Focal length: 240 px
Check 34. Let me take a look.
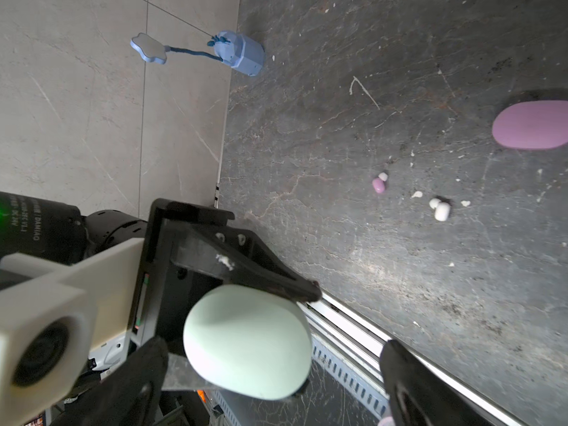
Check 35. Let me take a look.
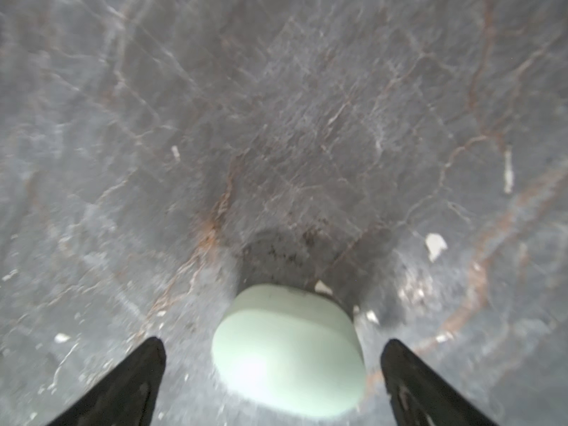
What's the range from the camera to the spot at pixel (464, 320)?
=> 101 mm
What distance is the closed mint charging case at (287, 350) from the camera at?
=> 87 mm
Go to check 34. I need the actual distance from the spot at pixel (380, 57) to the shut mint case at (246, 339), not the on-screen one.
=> 389 mm
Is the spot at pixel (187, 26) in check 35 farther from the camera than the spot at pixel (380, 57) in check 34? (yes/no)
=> No
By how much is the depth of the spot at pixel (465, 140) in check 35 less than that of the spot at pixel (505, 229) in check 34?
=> 182 mm
